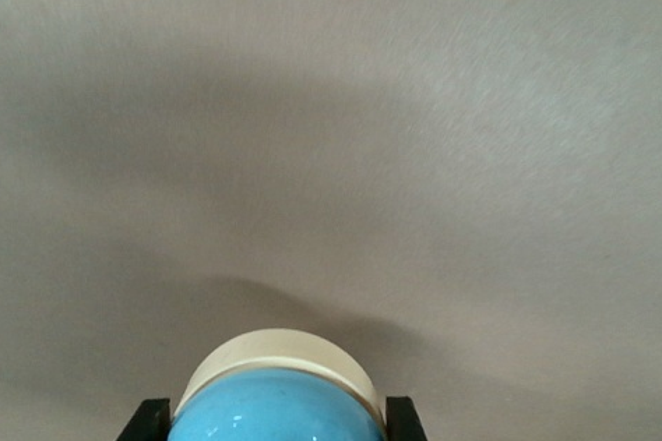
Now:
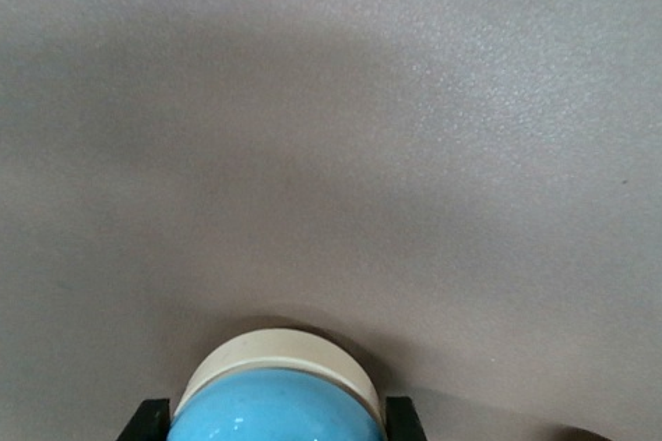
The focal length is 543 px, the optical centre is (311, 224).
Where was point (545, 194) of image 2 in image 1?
[543, 265]
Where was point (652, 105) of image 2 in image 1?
[626, 195]
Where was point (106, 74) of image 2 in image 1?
[198, 180]
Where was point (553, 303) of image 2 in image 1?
[554, 351]
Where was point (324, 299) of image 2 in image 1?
[368, 350]
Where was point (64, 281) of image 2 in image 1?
[161, 338]
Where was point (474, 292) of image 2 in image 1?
[489, 343]
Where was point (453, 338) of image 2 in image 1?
[473, 381]
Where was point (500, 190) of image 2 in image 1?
[507, 262]
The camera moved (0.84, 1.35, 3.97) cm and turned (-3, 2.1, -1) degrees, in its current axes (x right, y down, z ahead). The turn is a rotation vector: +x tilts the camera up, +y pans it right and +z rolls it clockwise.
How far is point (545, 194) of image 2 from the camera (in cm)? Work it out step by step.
Match in image 1: (543, 265)
Lens distortion: small
Without the rotation = (543, 265) rotated by (3, -2.1, 1) degrees = (519, 240)
Disparity in y = 240 − 194 = 46 px
Pixels from centre = 240 − 224 = 16 px
Depth = (focal length × move down − pixels from centre × move ahead) / disparity = (543 × 1.35 − 16 × 3.97) / 46 = (733.05 − 63.52) / 46 = 669.53 / 46 = 14.6 cm
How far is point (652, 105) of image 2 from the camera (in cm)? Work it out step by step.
Match in image 1: (626, 195)
Lens distortion: small
Without the rotation = (626, 195) rotated by (3, -2.1, 1) degrees = (602, 173)
Disparity in y = 173 − 105 = 68 px
Pixels from centre = 173 − 224 = -51 px
Depth = (focal length × move down − pixels from centre × move ahead) / disparity = (543 × 1.35 − (-51) × 3.97) / 68 = (733.05 − (-202.47)) / 68 = 935.52 / 68 = 13.8 cm
